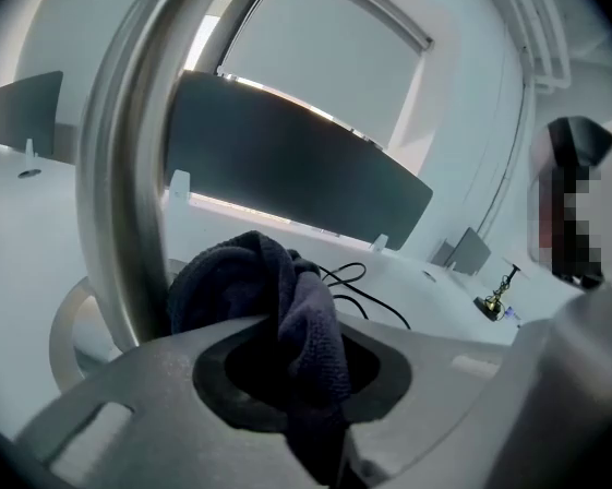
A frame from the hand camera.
Is it point [397, 250] or point [362, 146] that's farther from the camera? Point [397, 250] is the more distant one.
How much distance separates the camera from point [370, 119]? (in inches) A rough figure will do. About 20 inches.
More than 20 inches between the camera and point [235, 198]? (Y/N) N
Not the pixel distance, the real one: how far is point [362, 146] from point [235, 198]? (in inches) A rough figure will do. About 12 inches apart.
Point [330, 185] farther than point [192, 234] by? (in inches) A rough figure will do. It's 5 inches farther away.
Could you estimate how far point [338, 199] is from the camera? (in inches) A rough figure will do. The camera is 15 inches from point [338, 199].
How long would a straight line from point [338, 199] to point [370, 119] be? (in inches) A rough figure will do. Best guess: 17 inches.
Point [397, 250] and point [330, 185]: distance? (in inches) A rough figure will do. About 14 inches apart.
